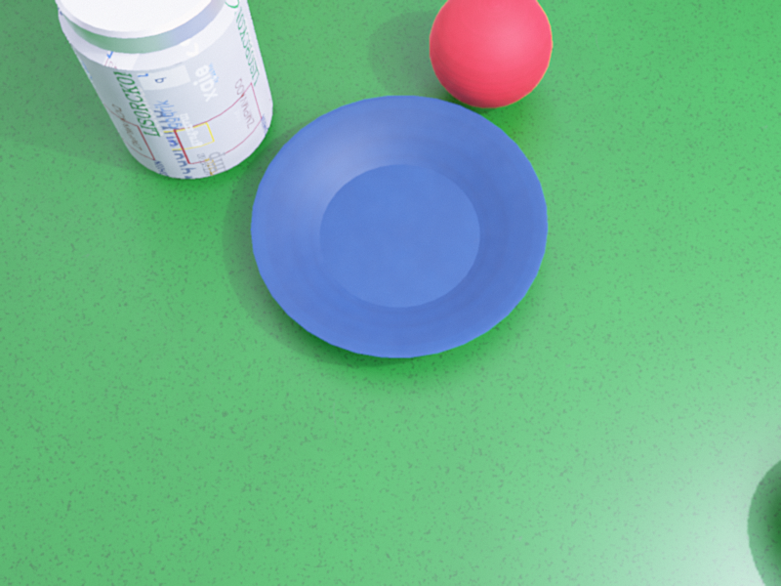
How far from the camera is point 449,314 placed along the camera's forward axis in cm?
45.2

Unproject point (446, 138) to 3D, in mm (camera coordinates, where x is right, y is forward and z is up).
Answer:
(31, 492, 85)

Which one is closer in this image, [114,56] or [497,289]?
[114,56]

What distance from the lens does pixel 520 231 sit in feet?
1.526

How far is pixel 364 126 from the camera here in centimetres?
49.4

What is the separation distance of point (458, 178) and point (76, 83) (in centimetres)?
23.5

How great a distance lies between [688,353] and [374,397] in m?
0.160

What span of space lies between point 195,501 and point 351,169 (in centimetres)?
19.4

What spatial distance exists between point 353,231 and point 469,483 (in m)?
0.146

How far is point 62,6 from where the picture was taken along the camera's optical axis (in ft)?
1.313

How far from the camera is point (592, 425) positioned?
438mm

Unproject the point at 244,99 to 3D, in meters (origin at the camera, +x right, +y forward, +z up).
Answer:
(-0.075, 0.463, 0.100)

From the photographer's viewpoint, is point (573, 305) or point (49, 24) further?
point (49, 24)

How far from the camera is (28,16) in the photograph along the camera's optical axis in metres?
0.553

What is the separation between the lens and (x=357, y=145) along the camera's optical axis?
0.495 meters

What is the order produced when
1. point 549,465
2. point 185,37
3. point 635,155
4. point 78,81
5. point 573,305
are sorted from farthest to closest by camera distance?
point 78,81 → point 635,155 → point 573,305 → point 549,465 → point 185,37

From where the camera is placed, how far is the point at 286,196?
0.479m
